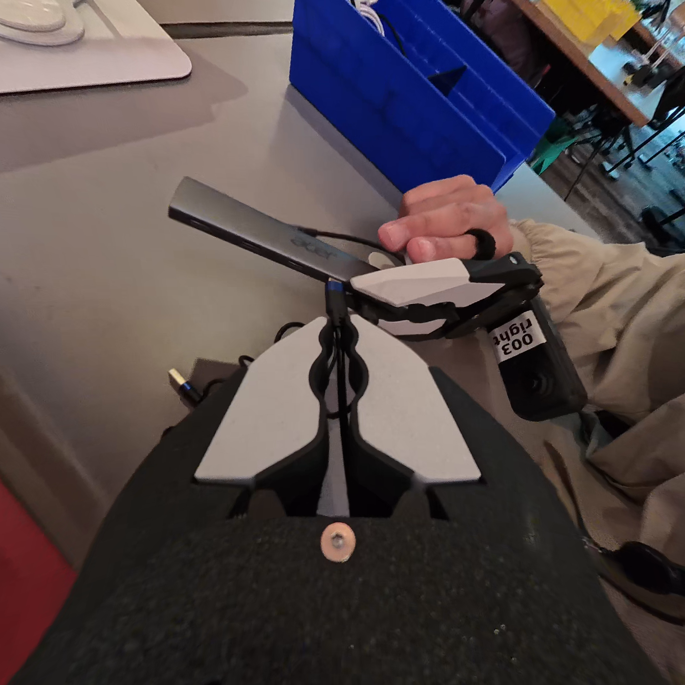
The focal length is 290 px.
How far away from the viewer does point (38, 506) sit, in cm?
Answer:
Approximately 14.7 centimetres.
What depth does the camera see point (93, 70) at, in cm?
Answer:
Its depth is about 25.5 centimetres.
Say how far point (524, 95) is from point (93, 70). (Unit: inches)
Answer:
Around 19.3 inches, point to point.
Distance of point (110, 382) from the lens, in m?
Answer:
The depth is 0.178 metres.
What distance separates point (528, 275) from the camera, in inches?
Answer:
Depth: 7.1 inches.
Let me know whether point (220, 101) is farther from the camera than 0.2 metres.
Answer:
yes
